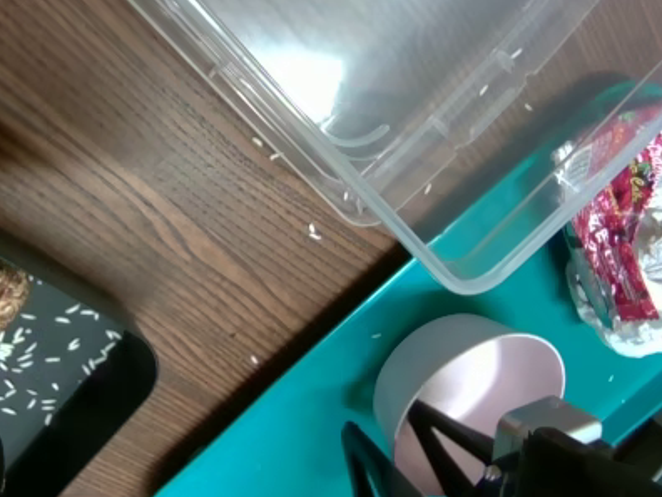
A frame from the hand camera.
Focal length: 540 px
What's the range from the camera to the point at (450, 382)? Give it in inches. About 14.6 inches from the camera.
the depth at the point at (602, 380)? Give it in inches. It's roughly 18.0 inches from the lens.
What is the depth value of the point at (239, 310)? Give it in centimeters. 28.8 centimeters.
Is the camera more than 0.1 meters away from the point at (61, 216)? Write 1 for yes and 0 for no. 1
